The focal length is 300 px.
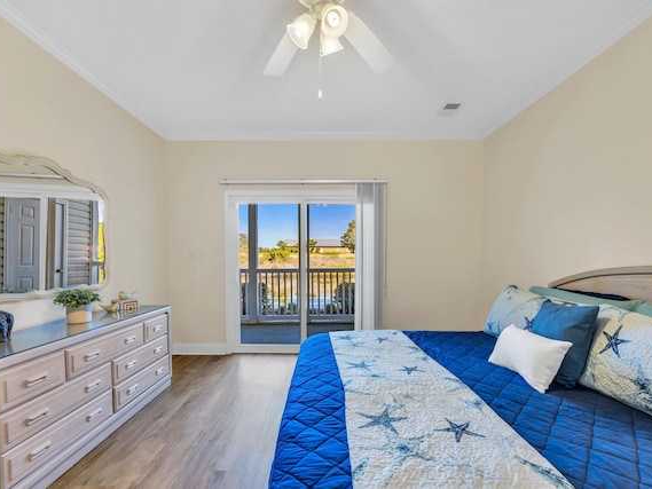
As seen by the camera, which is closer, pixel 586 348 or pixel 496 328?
pixel 586 348

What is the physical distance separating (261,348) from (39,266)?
2316 mm

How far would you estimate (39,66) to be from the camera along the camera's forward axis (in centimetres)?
189

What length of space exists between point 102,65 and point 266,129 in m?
1.55

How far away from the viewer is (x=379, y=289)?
3469mm

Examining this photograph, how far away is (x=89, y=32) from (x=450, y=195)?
11.5ft

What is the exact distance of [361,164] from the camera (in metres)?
3.52

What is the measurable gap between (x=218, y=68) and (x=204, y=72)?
136 mm

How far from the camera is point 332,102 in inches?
109

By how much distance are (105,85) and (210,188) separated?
4.38 ft

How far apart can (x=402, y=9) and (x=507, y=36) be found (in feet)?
2.48

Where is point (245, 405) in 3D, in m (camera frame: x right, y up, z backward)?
(-0.66, -1.31, -2.40)

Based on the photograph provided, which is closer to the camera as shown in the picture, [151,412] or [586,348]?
[586,348]

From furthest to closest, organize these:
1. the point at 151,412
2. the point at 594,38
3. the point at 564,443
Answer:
the point at 151,412 > the point at 594,38 > the point at 564,443

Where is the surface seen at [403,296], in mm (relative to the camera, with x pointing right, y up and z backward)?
(924, -614, -3561)

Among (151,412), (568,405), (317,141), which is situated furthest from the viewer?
(317,141)

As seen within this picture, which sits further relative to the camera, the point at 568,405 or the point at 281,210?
the point at 281,210

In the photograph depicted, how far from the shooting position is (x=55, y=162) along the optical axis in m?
2.01

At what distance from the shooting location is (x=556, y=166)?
241cm

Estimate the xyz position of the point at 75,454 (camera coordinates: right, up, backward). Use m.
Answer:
(-1.49, -1.24, -1.72)

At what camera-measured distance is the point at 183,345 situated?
3.51 m

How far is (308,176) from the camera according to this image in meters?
3.52

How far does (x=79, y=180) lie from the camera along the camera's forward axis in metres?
2.20
